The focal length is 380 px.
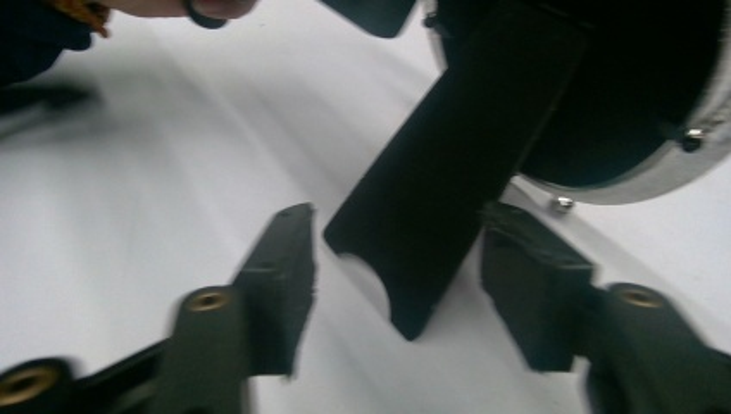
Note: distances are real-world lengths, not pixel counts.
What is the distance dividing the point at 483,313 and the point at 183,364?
0.143m

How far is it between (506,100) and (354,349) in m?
0.118

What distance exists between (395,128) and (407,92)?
0.143 feet

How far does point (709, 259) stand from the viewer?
7.54 inches

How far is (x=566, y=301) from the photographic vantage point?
2.71 inches

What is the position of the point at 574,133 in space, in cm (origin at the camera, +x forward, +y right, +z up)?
(16.1, 9.1, 3.2)

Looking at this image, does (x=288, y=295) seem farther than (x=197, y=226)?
No

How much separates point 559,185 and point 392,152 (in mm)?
89

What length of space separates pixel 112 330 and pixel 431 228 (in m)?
0.142

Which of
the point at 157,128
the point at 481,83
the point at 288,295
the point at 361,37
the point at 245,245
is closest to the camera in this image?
the point at 288,295

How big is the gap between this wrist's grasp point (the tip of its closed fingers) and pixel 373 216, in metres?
0.050

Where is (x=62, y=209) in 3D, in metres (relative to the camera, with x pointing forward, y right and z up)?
(0.198, -0.161, -0.002)

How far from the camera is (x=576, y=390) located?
150mm

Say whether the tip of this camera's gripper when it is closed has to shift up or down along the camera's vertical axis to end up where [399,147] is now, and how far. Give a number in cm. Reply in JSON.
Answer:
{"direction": "up", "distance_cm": 3.1}

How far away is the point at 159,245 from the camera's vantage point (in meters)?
0.186

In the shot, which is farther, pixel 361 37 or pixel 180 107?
pixel 361 37

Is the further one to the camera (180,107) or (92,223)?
(180,107)

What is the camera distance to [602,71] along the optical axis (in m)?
0.138

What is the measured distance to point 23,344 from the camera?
0.504ft

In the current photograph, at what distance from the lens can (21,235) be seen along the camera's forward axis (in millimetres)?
187

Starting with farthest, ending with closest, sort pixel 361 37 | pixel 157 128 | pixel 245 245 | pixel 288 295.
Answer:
pixel 361 37
pixel 157 128
pixel 245 245
pixel 288 295

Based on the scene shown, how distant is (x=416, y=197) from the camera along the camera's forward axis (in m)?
0.154

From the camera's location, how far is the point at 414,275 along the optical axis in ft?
0.515

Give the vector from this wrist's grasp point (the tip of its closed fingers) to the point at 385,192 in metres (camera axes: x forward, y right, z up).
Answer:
(0.047, 0.000, 0.013)

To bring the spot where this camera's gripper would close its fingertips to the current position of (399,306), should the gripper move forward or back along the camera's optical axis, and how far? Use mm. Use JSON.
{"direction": "forward", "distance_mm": 49}

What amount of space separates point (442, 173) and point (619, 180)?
0.074 meters

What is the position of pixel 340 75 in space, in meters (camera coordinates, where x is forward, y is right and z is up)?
(0.288, -0.019, 0.101)
